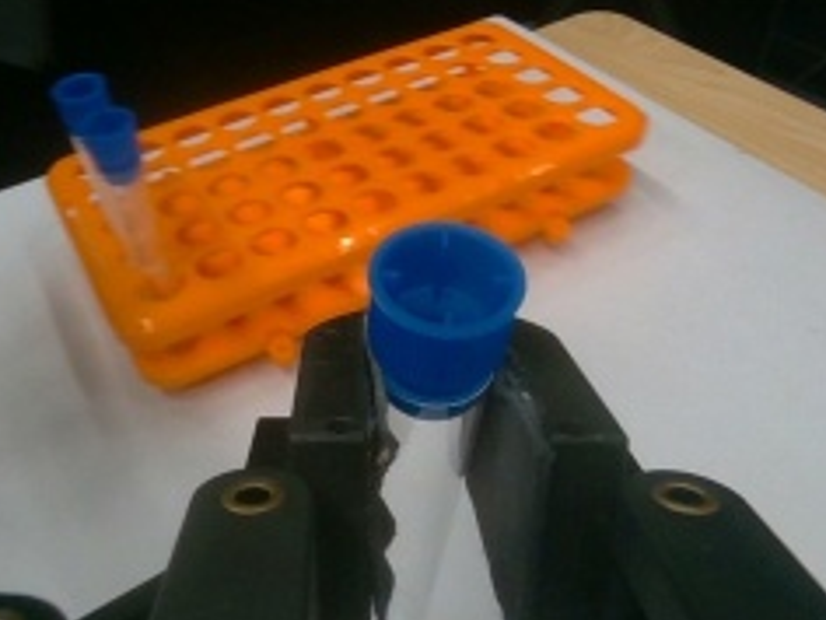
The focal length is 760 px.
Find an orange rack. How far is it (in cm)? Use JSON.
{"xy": [456, 127], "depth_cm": 33.3}
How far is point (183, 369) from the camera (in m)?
0.285
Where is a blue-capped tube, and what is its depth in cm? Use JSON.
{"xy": [460, 310], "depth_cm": 7.2}
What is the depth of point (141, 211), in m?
0.244
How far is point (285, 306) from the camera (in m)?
0.299
